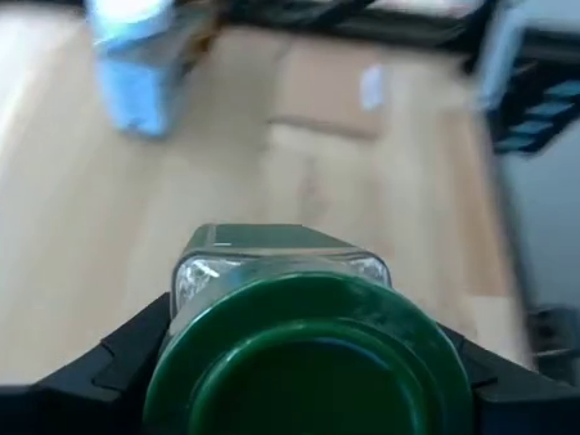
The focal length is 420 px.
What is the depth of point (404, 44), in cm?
62.9
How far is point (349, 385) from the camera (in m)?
0.06
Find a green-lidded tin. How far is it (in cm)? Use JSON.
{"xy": [309, 373], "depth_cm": 6.3}
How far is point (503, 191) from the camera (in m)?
0.51
